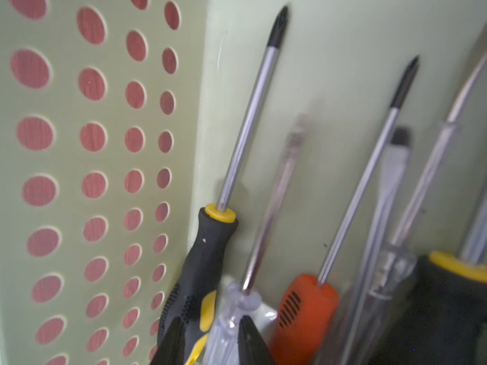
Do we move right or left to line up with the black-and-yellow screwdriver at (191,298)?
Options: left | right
left
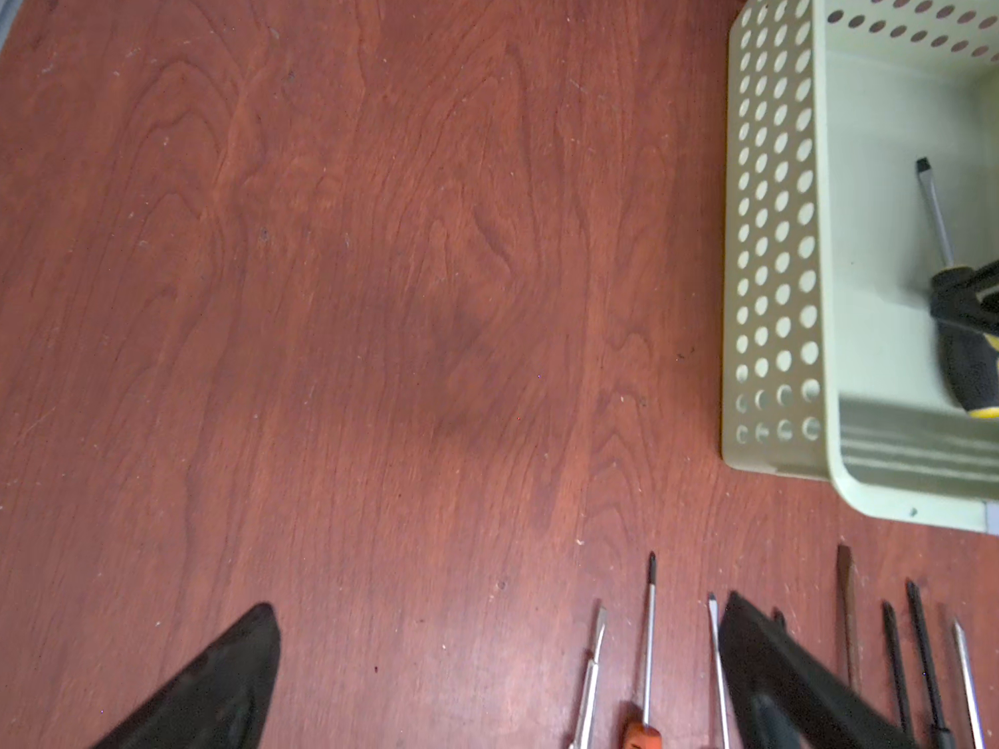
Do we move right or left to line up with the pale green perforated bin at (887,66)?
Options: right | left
right
